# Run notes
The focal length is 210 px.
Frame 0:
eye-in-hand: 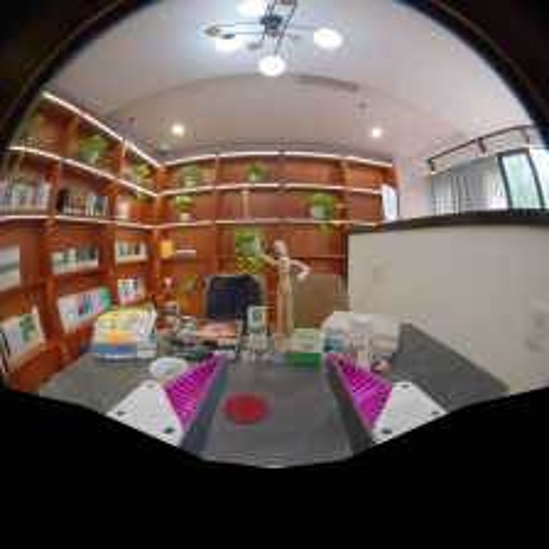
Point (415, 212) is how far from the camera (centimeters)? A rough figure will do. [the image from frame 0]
Roughly 248 cm.
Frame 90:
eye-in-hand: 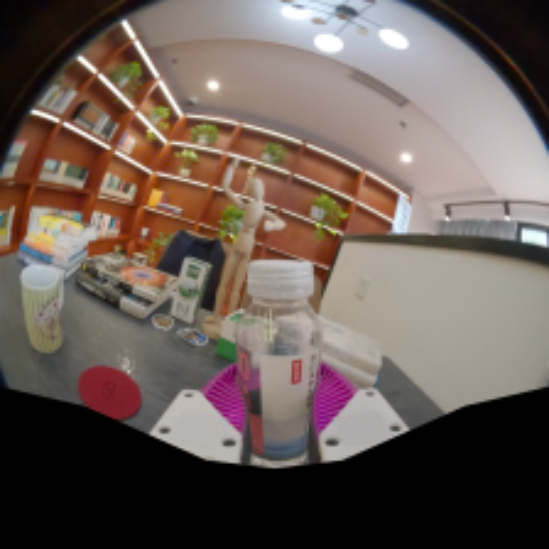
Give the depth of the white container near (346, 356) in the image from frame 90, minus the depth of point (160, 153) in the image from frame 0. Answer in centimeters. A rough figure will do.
-194 cm.
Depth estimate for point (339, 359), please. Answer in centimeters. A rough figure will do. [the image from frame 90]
Roughly 37 cm.
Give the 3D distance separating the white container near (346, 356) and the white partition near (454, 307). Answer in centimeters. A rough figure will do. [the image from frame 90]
Roughly 35 cm.
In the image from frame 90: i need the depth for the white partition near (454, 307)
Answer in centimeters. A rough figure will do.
Roughly 41 cm.
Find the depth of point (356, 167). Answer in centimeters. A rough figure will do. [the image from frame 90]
Roughly 232 cm.
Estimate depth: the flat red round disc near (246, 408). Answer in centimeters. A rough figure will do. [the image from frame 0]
Roughly 37 cm.
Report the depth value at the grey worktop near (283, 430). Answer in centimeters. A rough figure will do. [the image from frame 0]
Roughly 31 cm.
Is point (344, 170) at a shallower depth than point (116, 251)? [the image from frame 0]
No.
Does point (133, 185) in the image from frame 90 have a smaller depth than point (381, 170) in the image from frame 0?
Yes.
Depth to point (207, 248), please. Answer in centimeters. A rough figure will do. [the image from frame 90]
Roughly 103 cm.
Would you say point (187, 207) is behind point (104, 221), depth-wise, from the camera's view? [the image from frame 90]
Yes.
